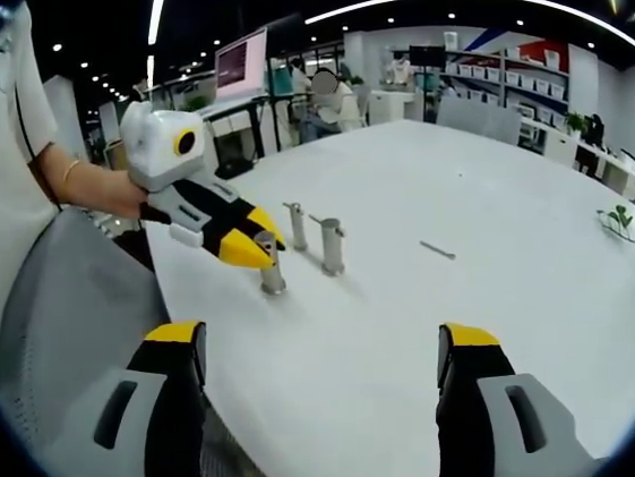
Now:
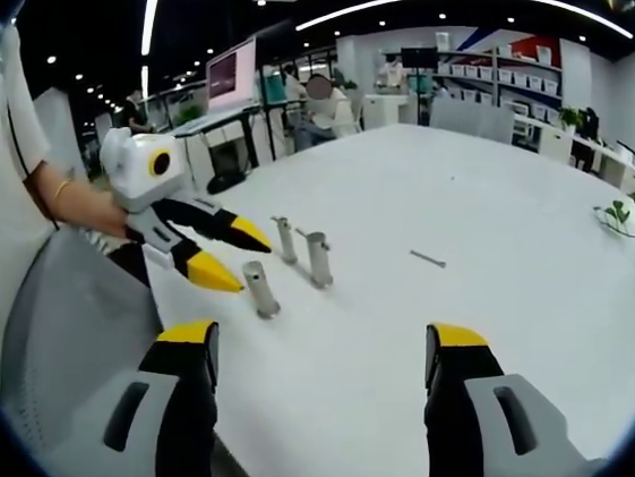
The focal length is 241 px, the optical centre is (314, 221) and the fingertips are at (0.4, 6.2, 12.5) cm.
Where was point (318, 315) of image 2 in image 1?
[328, 301]
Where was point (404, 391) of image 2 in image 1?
[414, 382]
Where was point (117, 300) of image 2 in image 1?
[120, 285]
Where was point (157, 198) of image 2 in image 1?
[177, 178]
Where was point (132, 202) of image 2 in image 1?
[153, 180]
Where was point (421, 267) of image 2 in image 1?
[431, 258]
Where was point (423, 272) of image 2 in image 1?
[433, 264]
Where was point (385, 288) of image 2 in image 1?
[395, 277]
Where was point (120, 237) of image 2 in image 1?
[133, 219]
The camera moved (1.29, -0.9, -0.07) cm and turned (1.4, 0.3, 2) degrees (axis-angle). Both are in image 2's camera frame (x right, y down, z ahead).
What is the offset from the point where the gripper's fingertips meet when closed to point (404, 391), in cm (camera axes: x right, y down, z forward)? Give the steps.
In image 1: (414, 382)
Lens distortion: too large to triangulate
Depth by eye: about 14.9 cm
Right of the camera: about 7.3 cm
Down from the camera: about 13.7 cm
From the fingertips = (right, down, depth) - fingertips = (7.3, 13.7, 14.9) - (0.4, 6.2, 12.5) = (6.9, 7.5, 2.4) cm
Between the fingers? no
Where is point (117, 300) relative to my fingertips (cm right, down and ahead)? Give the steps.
In image 1: (120, 285)
Lens distortion: too large to triangulate
Depth by eye: about 20.9 cm
Right of the camera: about -24.2 cm
Down from the camera: about 9.7 cm
From the fingertips = (right, down, depth) - fingertips = (-24.2, 9.7, 20.9) - (0.4, 6.2, 12.5) = (-24.6, 3.5, 8.4) cm
Between the fingers? no
